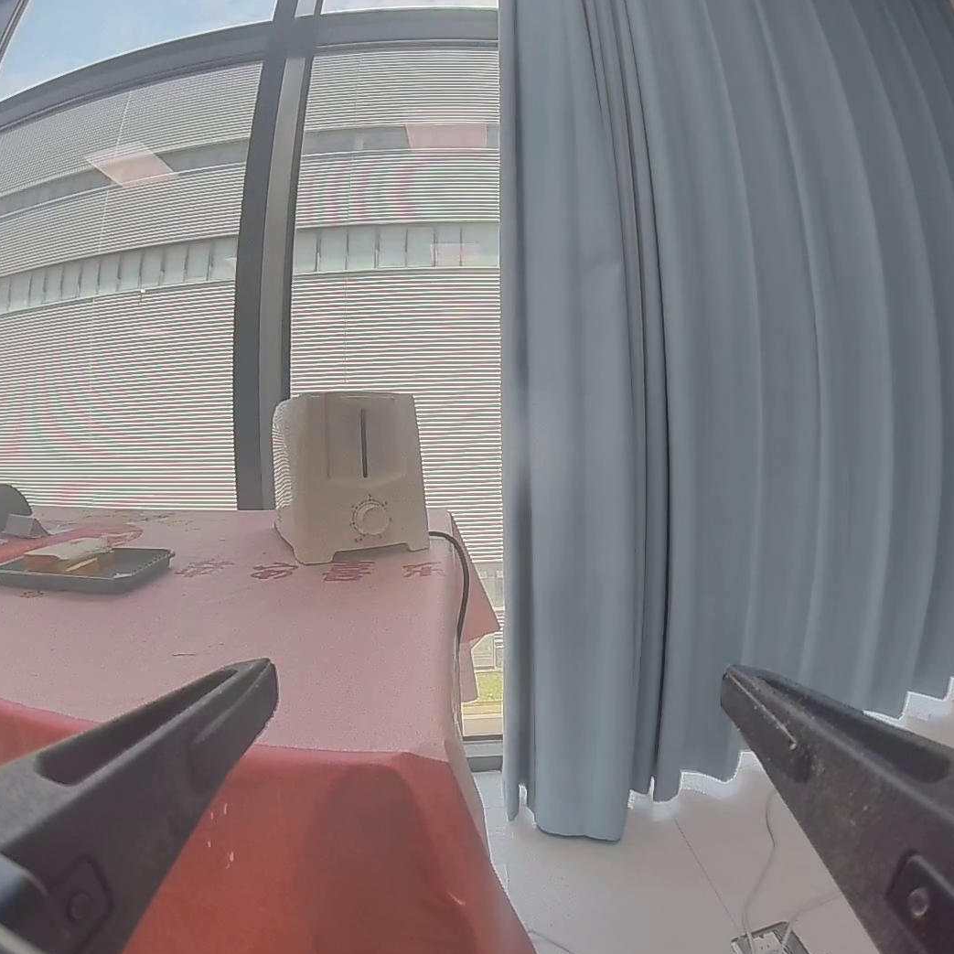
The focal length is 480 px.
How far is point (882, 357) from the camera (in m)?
0.94
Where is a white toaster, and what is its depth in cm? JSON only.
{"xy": [348, 464], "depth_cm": 44.2}
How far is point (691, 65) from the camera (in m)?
0.89
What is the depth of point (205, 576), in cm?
37.3
